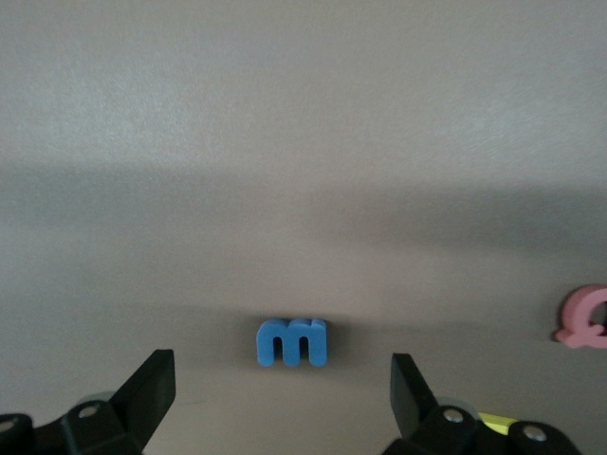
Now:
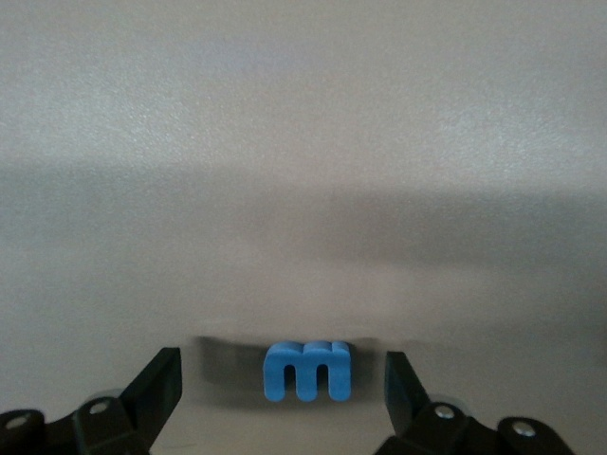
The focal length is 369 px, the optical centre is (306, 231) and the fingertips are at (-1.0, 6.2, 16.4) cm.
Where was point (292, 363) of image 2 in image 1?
[279, 335]
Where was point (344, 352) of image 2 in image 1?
[321, 326]
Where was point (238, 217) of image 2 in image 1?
[233, 212]
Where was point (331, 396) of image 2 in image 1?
[311, 362]
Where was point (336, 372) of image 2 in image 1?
[314, 343]
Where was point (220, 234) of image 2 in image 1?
[218, 227]
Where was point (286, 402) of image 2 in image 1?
[276, 366]
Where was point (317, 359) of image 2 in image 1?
[299, 333]
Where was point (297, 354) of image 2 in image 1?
[283, 328]
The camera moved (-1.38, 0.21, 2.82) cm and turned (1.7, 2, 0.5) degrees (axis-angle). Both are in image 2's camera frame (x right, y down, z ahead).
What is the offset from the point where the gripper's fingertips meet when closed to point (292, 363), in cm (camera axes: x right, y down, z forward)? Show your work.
In image 1: (279, 335)
Lens distortion: small
Corrected for the turn = (279, 335) rotated by (-1.7, -2, -0.5) degrees = (267, 348)
Shift in x = 267 - 292 = -25 px
Pixels from centre = 267 - 306 = -39 px
Depth = (focal length × move right - pixels from centre × move ahead) / shift = (369 × (-1.38) - (-39) × 2.82) / (-25) = (-509.22 - (-109.98)) / (-25) = -399.24 / (-25) = 16.0 cm
Right of the camera = (x - centre x) × depth / focal length = (292 - 306) × 16.0 / 369 = -0.6 cm
Down from the camera = (y - centre y) × depth / focal length = (363 - 231) × 16.0 / 369 = 5.7 cm
Offset = (right, down, depth) - fingertips = (-0.6, 5.7, 16.0) - (-1.0, 6.2, 16.4) = (0.4, -0.5, -0.4) cm
Between the fingers? yes
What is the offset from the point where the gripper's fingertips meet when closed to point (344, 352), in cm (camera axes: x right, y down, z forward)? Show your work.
In image 1: (321, 326)
Lens distortion: small
Corrected for the turn = (321, 326) rotated by (-1.7, -2, -0.5) degrees = (309, 338)
Shift in x = 309 - 344 = -35 px
Pixels from centre = 309 - 306 = 3 px
Depth = (focal length × move right - pixels from centre × move ahead) / shift = (369 × (-1.38) - 3 × 2.82) / (-35) = (-509.22 - 8.46) / (-35) = -517.68 / (-35) = 14.8 cm
Right of the camera = (x - centre x) × depth / focal length = (344 - 306) × 14.8 / 369 = 1.5 cm
Down from the camera = (y - centre y) × depth / focal length = (352 - 231) × 14.8 / 369 = 4.9 cm
Offset = (right, down, depth) - fingertips = (1.5, 4.9, 14.8) - (-1.0, 6.2, 16.4) = (2.5, -1.3, -1.6) cm
Between the fingers? maybe
